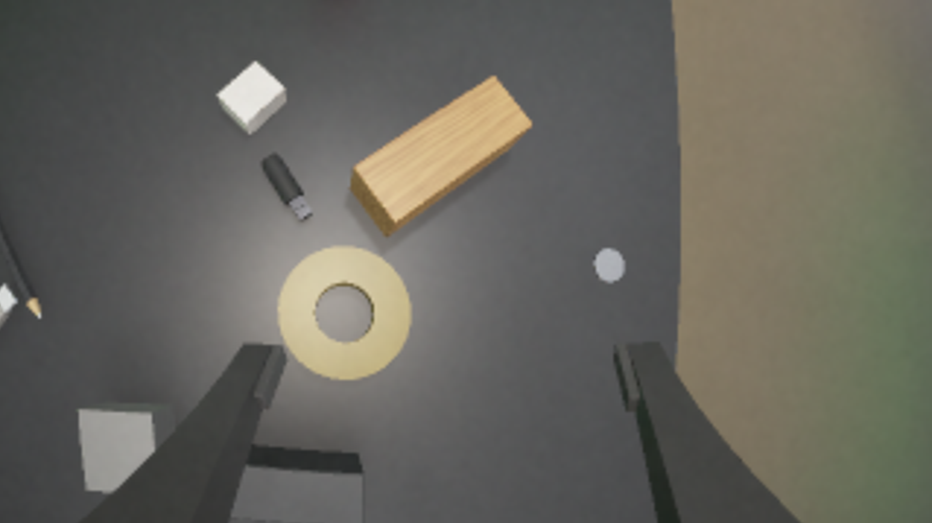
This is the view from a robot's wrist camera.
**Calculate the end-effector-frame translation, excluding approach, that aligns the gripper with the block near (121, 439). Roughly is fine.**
Left: 0.17 meters; down: 0.12 meters.

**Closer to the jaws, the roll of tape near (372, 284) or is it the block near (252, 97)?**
The roll of tape.

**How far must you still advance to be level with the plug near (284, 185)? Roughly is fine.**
Around 0.18 meters.

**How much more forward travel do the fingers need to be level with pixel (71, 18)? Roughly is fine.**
Around 0.23 meters.

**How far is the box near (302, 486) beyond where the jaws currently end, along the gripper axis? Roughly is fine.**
Around 0.05 meters.

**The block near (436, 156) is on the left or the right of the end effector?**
Left.

